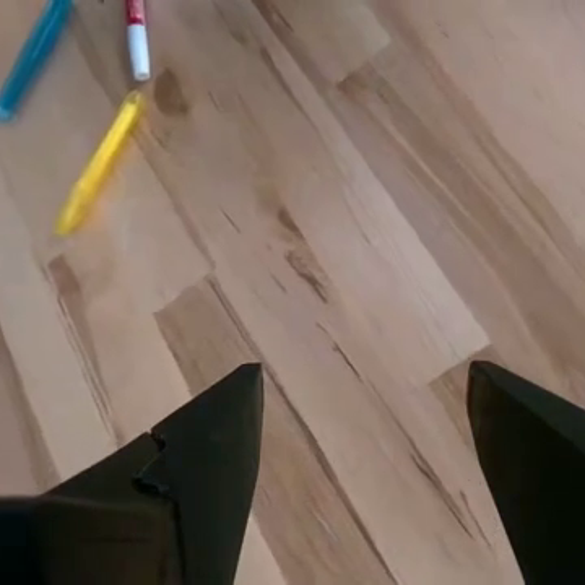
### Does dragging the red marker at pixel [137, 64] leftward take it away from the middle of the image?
yes

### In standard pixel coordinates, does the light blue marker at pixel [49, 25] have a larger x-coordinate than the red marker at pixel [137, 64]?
no

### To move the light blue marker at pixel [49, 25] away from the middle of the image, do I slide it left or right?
left

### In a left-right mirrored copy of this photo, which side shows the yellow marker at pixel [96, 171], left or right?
right

